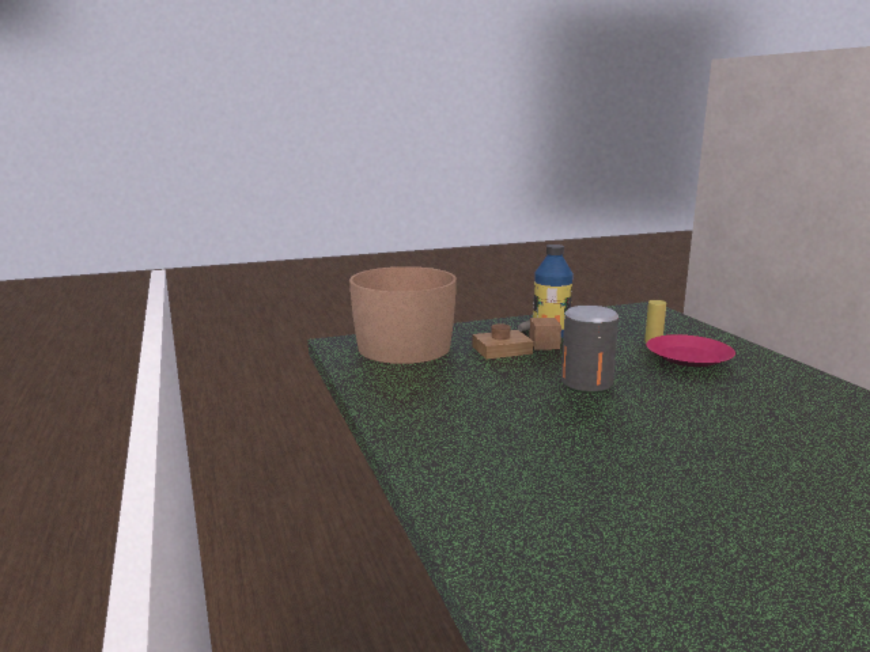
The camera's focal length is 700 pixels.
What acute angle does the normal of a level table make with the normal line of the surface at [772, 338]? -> 90 deg
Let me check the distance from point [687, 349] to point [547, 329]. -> 23.3cm
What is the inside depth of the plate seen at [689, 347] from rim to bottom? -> 1.4cm
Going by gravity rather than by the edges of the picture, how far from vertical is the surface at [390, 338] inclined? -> 6 deg
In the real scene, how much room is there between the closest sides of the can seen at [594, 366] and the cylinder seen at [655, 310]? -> 19.2cm
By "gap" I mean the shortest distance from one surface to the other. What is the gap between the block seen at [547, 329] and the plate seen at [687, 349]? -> 13.7cm
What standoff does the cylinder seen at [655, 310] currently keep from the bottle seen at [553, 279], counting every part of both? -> 12.8cm
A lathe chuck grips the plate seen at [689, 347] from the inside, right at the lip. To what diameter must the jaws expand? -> 13.0cm
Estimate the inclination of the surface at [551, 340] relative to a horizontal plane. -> 90 deg
